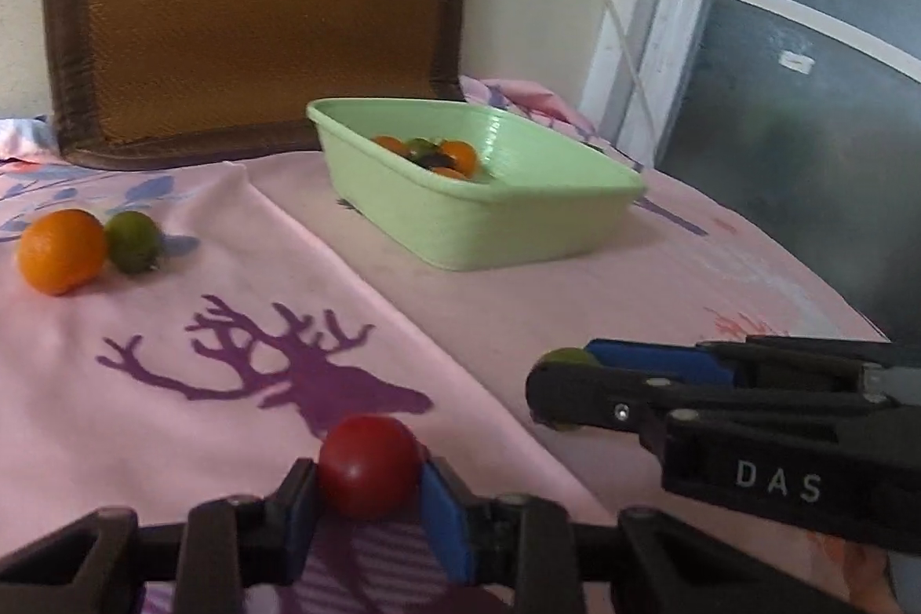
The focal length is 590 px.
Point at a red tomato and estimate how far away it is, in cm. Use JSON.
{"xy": [370, 457], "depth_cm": 14.3}
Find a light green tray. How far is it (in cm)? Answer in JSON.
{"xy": [544, 195], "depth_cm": 26.6}
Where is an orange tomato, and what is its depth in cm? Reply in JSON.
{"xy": [60, 252], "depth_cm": 21.1}
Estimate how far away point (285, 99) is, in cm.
47.7
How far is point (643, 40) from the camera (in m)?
0.631
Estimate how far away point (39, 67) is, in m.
0.370
